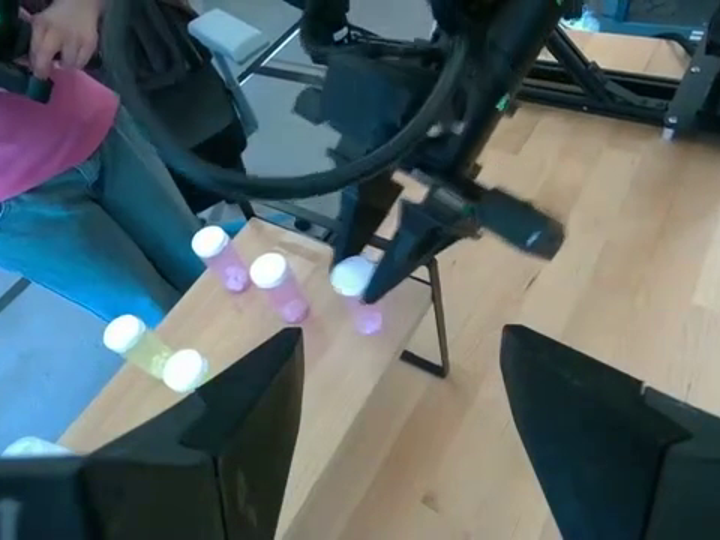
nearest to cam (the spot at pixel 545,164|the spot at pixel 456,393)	spot at pixel 456,393
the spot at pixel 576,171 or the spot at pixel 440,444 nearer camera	spot at pixel 440,444
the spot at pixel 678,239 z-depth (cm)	51
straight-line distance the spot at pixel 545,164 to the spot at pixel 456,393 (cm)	33
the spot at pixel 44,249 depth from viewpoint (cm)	75
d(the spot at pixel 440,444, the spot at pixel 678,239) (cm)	34
